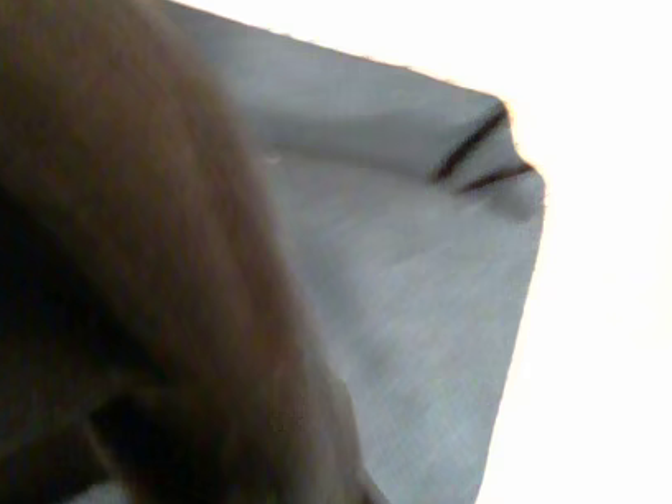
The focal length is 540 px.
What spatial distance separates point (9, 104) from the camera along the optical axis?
0.407 ft

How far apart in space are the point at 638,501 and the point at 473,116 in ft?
0.78

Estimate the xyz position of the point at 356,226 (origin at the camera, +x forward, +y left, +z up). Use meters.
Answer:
(0.177, -0.006, 0.008)

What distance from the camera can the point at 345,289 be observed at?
17.3 cm

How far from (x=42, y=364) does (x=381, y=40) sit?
0.14 meters

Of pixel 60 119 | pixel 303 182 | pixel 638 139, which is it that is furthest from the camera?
pixel 638 139

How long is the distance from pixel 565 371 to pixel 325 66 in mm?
176

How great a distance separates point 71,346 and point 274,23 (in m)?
0.11

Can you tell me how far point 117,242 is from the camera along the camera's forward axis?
12.8 centimetres

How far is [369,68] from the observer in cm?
18.0

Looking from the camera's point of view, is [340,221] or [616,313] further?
[616,313]

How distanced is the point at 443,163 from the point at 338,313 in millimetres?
68

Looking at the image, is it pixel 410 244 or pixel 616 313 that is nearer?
pixel 410 244

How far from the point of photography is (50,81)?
0.411ft

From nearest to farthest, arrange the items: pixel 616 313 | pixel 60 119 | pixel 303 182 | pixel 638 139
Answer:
pixel 60 119 < pixel 303 182 < pixel 638 139 < pixel 616 313

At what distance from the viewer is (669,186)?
0.24 meters

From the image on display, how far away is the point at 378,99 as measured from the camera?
7.23 inches

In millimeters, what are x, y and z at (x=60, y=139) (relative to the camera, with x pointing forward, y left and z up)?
(126, 69, 28)

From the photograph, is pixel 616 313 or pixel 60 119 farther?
pixel 616 313

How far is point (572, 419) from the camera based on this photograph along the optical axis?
0.27 m

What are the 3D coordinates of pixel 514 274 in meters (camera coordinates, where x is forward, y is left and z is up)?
(0.202, -0.063, -0.008)

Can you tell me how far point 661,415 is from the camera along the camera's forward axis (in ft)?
0.94
